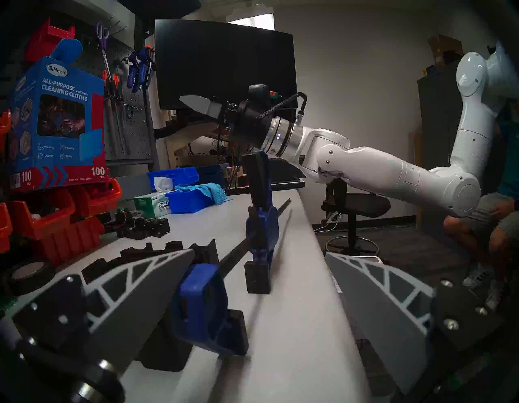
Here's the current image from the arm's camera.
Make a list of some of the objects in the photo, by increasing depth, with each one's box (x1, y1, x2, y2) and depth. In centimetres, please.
- black plastic part: [245, 261, 271, 294], 21.7 cm
- red plastic bin: [68, 178, 122, 217], 37.3 cm
- cardboard box: [134, 191, 171, 218], 65.6 cm
- blue plastic bin: [165, 189, 214, 214], 66.3 cm
- black monitor: [155, 19, 297, 109], 72.0 cm
- blue cloth: [175, 183, 228, 205], 73.8 cm
- blue plastic bin: [147, 167, 199, 191], 78.8 cm
- black stool: [321, 179, 391, 255], 145.0 cm

